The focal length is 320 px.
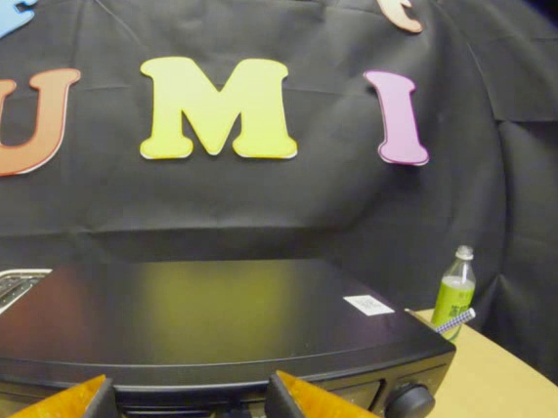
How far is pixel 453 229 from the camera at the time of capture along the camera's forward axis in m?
0.745

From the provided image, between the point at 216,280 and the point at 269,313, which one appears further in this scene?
the point at 216,280

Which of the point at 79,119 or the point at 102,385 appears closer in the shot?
the point at 102,385

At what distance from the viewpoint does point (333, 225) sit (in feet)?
2.176

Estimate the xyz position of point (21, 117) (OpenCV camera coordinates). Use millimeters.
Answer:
(-528, -268, 490)

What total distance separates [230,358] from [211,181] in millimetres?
503

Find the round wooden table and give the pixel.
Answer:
(498,402)

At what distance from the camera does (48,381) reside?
0.092 meters

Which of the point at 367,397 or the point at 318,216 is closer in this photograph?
the point at 367,397

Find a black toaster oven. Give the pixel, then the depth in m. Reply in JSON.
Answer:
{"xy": [195, 319], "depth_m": 0.180}

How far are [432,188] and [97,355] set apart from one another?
791mm

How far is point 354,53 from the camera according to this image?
703 mm

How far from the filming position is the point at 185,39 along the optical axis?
24.27 inches

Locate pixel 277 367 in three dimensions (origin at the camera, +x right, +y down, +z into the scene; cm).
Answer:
(0.3, 8.8, 13.7)

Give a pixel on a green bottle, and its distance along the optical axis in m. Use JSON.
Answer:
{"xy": [454, 290], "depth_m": 0.393}

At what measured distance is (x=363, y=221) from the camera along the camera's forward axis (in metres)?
0.685

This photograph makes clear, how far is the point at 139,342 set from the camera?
0.472ft

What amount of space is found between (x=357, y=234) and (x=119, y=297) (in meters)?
0.559

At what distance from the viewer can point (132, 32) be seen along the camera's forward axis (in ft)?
1.909

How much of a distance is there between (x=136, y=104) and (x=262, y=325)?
590 mm

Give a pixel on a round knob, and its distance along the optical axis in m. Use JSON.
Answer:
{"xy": [408, 404], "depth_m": 0.143}
